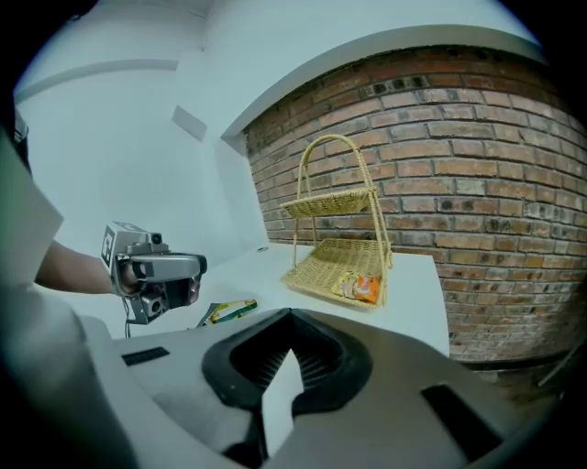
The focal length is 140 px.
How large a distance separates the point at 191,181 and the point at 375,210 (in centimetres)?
75.9

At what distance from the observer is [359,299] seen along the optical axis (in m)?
0.213

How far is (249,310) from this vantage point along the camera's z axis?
28.7cm

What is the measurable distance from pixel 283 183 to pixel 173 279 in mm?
632

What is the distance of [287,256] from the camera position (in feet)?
1.870

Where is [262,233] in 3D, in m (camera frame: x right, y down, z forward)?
(-0.198, -0.048, 0.858)

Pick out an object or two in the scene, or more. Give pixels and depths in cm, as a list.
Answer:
- basket (339,252): 44.2 cm

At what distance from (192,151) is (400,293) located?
994mm

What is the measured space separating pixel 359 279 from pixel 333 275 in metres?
0.101

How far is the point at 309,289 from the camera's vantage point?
267 mm

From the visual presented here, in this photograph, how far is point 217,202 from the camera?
2.144 feet

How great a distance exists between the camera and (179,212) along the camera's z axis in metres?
0.529

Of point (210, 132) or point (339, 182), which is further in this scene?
point (210, 132)

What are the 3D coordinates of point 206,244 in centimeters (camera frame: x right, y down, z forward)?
(-43.4, 1.6, 62.3)

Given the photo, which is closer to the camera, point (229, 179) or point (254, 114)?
point (254, 114)

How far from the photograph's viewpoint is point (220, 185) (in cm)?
65.6

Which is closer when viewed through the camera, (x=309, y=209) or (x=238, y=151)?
(x=309, y=209)

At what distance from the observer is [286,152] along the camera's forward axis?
58.4 cm
